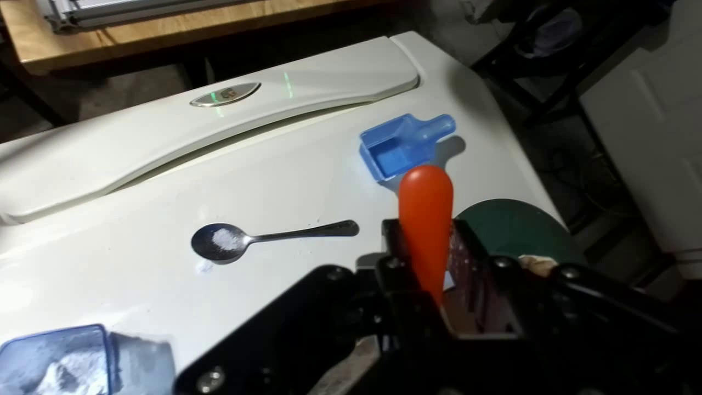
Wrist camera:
[INFO] the surface at column 20, row 259 depth value: 37.8 centimeters
[INFO] 3D distance between the slim orange utensil at column 426, row 209 and the surface at column 661, row 295: 183.0 centimeters
[INFO] measured distance the surface at column 273, row 242 to the surface at column 202, row 169: 11.3 centimeters
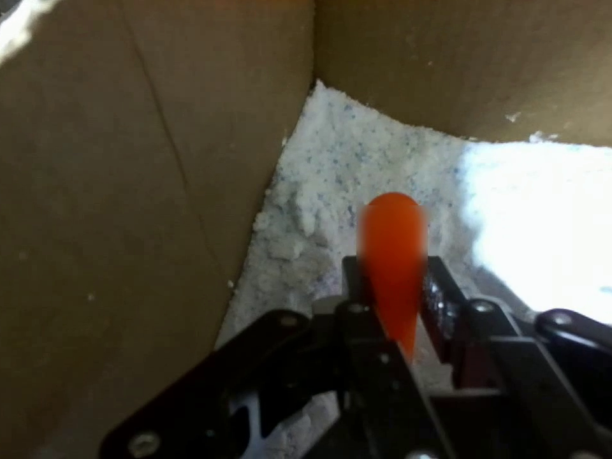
[INFO] the surface at column 507, row 142 depth value: 19.1 centimeters
[INFO] 3D distance between the orange handle at column 394, row 224 and the brown inner wall at column 91, row 192: 9.6 centimeters
[INFO] measured distance the surface at column 77, row 221 to the surface at column 25, row 115: 2.1 centimeters
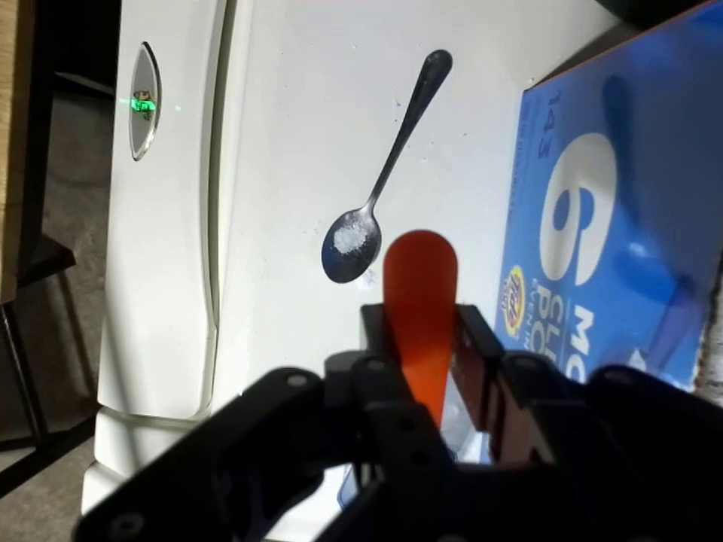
[INFO] the surface at column 132, row 514 depth value: 8.1 centimeters
[INFO] 3D distance between the surface at column 132, row 514 and the surface at column 542, row 257: 29.2 centimeters
[INFO] measured distance the orange spoon handle at column 421, row 301 to the surface at column 134, row 369: 39.6 centimeters
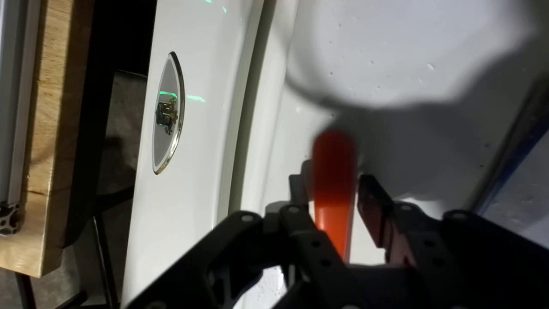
[INFO] the orange spoon at column 335, row 171 depth value: 15.9 centimeters
[INFO] 3D distance between the orange spoon at column 335, row 171 and the surface at column 467, row 216: 6.1 centimeters
[INFO] measured distance the surface at column 508, row 66 to the surface at column 472, row 71: 1.7 centimeters
